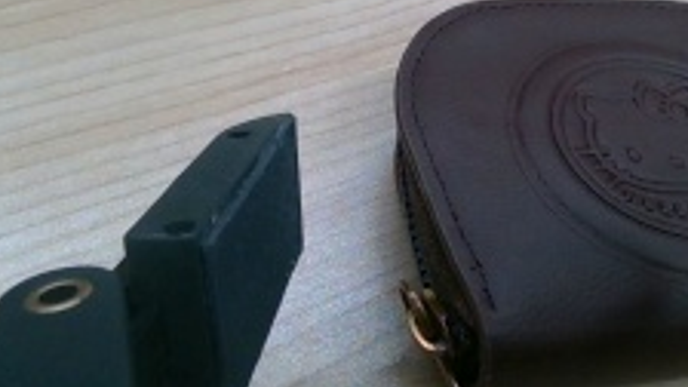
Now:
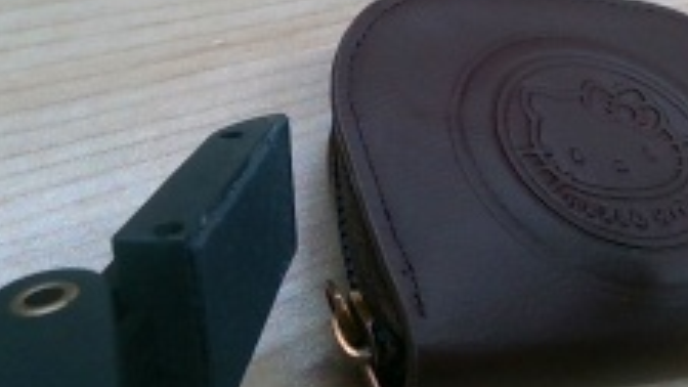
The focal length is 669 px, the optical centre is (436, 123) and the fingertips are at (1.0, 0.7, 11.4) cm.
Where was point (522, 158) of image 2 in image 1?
[580, 158]
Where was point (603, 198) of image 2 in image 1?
[660, 192]
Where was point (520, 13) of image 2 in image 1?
[572, 22]
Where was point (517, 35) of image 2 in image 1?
[570, 42]
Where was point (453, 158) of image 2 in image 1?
[513, 161]
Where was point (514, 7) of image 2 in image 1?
[565, 17]
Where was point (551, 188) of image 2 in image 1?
[609, 185]
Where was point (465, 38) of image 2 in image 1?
[519, 48]
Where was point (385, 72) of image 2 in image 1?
[445, 85]
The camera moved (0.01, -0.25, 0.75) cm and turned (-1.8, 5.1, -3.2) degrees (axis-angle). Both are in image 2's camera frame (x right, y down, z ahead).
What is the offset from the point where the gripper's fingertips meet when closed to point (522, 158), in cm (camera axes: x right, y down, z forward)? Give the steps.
In image 1: (580, 158)
Lens distortion: small
Corrected for the turn = (580, 158) rotated by (1.8, -5.1, 3.2) degrees = (517, 143)
Shift in y = 143 − 158 = -15 px
Pixels from centre = 143 − 123 = 20 px
Depth = (focal length × move down − pixels from centre × move ahead) / shift = (669 × (-0.25) − 20 × 0.75) / (-15) = (-167.25 − 15) / (-15) = -182.25 / (-15) = 12.2 cm
Right of the camera = (x − centre x) × depth / focal length = (522 − 436) × 12.2 / 669 = 1.6 cm
Down from the camera = (y − centre y) × depth / focal length = (158 − 123) × 12.2 / 669 = 0.6 cm
Offset = (right, down, depth) − fingertips = (1.6, 0.6, 12.2) − (1.0, 0.7, 11.4) = (0.6, -0.1, 0.8) cm
Would the fingertips close on that exact spot? maybe
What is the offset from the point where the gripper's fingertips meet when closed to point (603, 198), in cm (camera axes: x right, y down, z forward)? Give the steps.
In image 1: (660, 192)
Lens distortion: small
Corrected for the turn = (660, 192) rotated by (1.8, -5.1, 3.2) degrees = (592, 180)
Shift in y = 180 − 198 = -18 px
Pixels from centre = 180 − 123 = 57 px
Depth = (focal length × move down − pixels from centre × move ahead) / shift = (669 × (-0.25) − 57 × 0.75) / (-18) = (-167.25 − 42.75) / (-18) = -210 / (-18) = 11.7 cm
Right of the camera = (x − centre x) × depth / focal length = (603 − 436) × 11.7 / 669 = 2.9 cm
Down from the camera = (y − centre y) × depth / focal length = (198 − 123) × 11.7 / 669 = 1.3 cm
Offset = (right, down, depth) − fingertips = (2.9, 1.3, 11.7) − (1.0, 0.7, 11.4) = (1.9, 0.6, 0.3) cm
Would the fingertips close on that exact spot? yes
